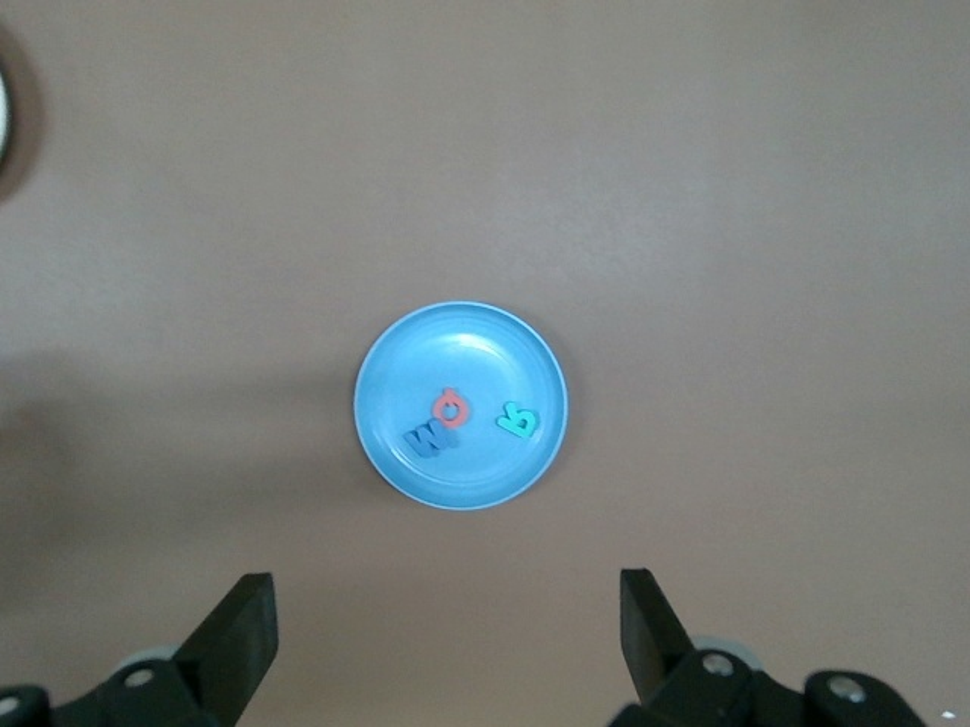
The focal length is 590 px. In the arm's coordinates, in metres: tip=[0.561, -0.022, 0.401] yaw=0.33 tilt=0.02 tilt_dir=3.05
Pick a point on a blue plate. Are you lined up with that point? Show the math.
Blue plate: at (459, 397)
Going straight down, the gripper lands at: (479, 383)
Offset right in the picture ~ -0.019 m
Offset up in the picture ~ -0.013 m
Picture right, in the arm's axes = (cos(yaw), sin(yaw)) = (cos(0.33), sin(0.33)) = (0.946, 0.324)
Picture up, in the arm's axes = (-sin(yaw), cos(yaw)) = (-0.324, 0.946)
Move = offset right * picture right + offset up * picture up = -0.019 * (0.946, 0.324) + (-0.013) * (-0.324, 0.946) = (-0.014, -0.018) m
Target = tip + move = (0.561, -0.022) + (-0.014, -0.018) = (0.547, -0.040) m
Length of the move = sqrt((-0.014)**2 + (-0.018)**2) = 0.023 m
Lined up (within 0.02 m)? 0.023 >= 0.02, so no
